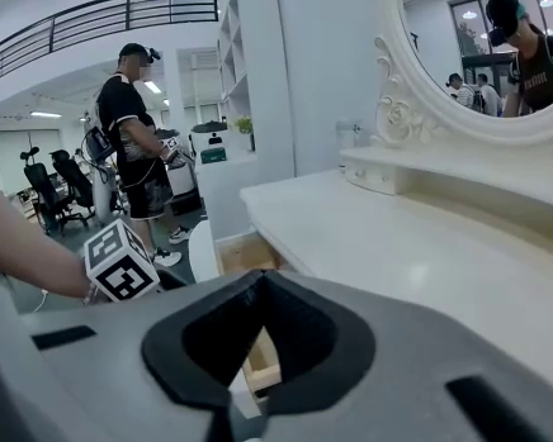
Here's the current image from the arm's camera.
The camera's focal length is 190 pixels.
Input: Under 53 centimetres from the camera, the spot at (131, 241)? (yes/no)
Output: Yes.
Input: Under 100 centimetres from the camera, the spot at (311, 85)? (yes/no)
Output: Yes.
Input: Under 300 centimetres from the camera, the spot at (162, 261)? (yes/no)
Output: Yes.
Input: Under 60 centimetres from the camera, the spot at (253, 79)? (yes/no)
Output: No.
Input: Under 40 centimetres from the camera, the spot at (403, 228)? (yes/no)
Output: Yes.
Input: Under 50 centimetres from the camera, the spot at (214, 205)? (yes/no)
Output: No.
Input: what depth is the spot at (293, 88) at
Answer in cm. Round it. Just the number.
Output: 89
Input: Could you work out the distance between the spot at (253, 79) and the spot at (293, 88), in cm? Round it. Just the number.
Output: 23
